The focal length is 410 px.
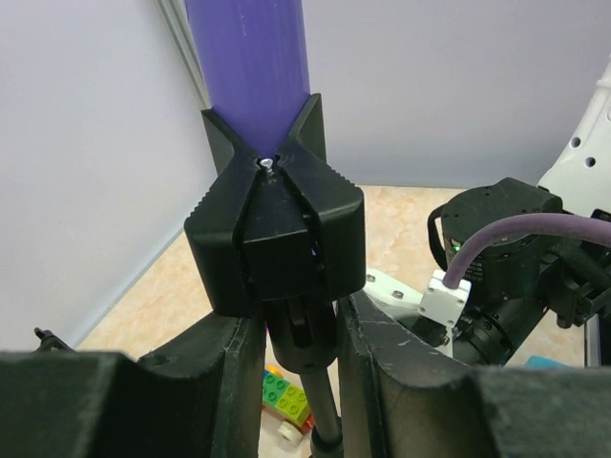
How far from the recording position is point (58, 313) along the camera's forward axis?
2.238 ft

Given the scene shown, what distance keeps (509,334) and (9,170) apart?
0.67 m

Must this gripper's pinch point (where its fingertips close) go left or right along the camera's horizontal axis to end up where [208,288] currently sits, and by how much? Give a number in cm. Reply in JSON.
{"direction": "left", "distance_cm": 2.0}

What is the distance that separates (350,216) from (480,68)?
2.195ft

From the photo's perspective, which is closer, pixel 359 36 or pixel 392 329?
pixel 392 329

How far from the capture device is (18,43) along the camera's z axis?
1.922 ft

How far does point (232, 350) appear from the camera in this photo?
79 mm

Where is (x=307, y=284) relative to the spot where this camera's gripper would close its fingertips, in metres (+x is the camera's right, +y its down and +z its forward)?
(0.003, -0.006, -0.053)

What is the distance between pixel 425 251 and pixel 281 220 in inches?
22.82

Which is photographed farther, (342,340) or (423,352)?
(342,340)

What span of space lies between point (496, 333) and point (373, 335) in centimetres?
22.1

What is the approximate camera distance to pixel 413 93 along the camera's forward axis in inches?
28.50

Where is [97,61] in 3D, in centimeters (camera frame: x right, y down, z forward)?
(-35.7, -28.8, 69.7)

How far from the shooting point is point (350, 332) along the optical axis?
0.09m

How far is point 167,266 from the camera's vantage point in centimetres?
78.2

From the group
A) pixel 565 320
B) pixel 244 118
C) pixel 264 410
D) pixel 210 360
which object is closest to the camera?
pixel 210 360

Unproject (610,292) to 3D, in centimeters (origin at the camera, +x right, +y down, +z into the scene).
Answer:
(20.3, 4.2, 27.5)

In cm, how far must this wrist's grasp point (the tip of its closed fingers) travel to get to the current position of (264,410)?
41.1

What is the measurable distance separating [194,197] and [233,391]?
2.973 feet

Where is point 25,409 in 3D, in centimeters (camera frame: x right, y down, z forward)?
(-2.1, 1.4, 3.0)

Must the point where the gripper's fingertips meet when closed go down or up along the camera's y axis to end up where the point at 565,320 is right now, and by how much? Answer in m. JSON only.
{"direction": "down", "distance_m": 0.046}

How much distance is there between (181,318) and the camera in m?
0.66

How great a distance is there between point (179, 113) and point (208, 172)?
0.510ft

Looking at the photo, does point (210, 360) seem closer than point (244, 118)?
Yes

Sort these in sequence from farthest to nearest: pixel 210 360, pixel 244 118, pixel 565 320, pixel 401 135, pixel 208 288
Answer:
pixel 401 135 → pixel 565 320 → pixel 244 118 → pixel 208 288 → pixel 210 360

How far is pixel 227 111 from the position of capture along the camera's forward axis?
4.93 inches

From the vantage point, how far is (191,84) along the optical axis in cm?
89.2
